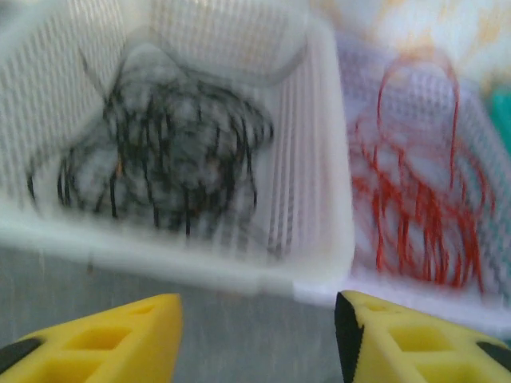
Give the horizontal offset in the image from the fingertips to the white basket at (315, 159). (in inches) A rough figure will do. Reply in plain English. Taken left-right from the claw, the white basket at (315, 159) is located 2in to the right.
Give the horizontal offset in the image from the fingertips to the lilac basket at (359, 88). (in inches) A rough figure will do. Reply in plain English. Taken left-right from the claw, the lilac basket at (359, 88) is located 6in to the right.
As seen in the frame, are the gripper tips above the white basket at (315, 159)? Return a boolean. False.
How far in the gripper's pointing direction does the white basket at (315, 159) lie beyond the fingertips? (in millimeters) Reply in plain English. Along the gripper's pointing direction, the white basket at (315, 159) lies ahead of the fingertips by 185mm.
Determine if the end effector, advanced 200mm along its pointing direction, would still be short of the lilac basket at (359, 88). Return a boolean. True
